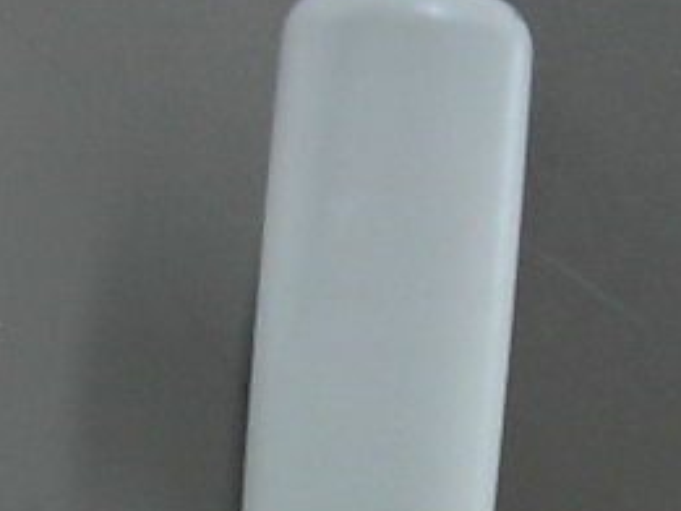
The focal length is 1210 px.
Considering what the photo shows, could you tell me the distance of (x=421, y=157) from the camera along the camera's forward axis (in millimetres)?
187

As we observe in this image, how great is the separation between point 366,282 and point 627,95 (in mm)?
78

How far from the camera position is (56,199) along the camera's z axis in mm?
241

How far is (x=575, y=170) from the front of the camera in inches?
9.26

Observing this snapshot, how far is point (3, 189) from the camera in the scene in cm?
24.2

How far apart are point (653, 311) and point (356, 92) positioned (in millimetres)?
83

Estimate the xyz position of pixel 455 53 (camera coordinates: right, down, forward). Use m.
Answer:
(0.017, -0.030, 0.186)

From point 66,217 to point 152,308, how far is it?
0.081 feet

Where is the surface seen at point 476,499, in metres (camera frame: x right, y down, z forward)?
(0.023, 0.041, 0.199)

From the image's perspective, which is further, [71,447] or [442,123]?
[71,447]

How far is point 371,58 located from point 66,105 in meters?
0.080

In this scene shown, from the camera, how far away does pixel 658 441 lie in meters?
0.233

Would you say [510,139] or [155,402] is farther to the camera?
[155,402]

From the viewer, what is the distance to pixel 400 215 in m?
0.187

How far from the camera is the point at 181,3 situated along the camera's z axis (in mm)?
240

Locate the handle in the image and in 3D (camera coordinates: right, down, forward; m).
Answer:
(374,491), at (0.005, 0.038, 0.192)

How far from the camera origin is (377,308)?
0.188 m
